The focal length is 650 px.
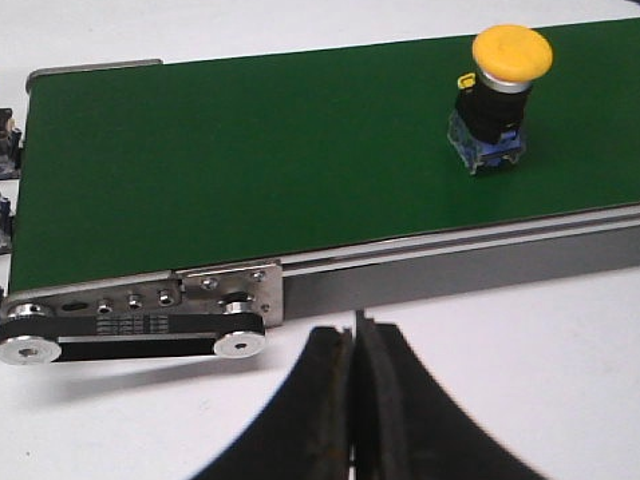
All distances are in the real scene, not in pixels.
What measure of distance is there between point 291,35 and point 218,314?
28.1 centimetres

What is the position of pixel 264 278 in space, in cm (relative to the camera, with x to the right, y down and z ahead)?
(-2.8, 2.0, 34.0)

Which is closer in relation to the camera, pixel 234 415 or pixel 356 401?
pixel 356 401

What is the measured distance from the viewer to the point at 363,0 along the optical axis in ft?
1.822

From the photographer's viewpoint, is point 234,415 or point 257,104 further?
point 257,104

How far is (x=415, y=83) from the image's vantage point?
40.1 cm

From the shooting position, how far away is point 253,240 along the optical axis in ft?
1.104

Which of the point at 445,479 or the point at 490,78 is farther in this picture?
the point at 490,78

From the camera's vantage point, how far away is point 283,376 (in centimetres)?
37.5

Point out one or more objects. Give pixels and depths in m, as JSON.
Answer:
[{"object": "white table", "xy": [564, 368], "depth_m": 0.374}]

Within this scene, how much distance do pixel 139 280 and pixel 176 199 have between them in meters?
0.050

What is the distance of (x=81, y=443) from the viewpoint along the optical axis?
0.351 meters

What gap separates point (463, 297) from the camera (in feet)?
1.312

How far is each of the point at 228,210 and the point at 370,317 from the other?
10.9cm

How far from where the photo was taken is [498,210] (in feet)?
1.141

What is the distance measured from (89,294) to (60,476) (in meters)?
0.097

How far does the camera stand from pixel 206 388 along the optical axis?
36.7 centimetres

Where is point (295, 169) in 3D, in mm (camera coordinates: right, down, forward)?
(-14, -39, 363)
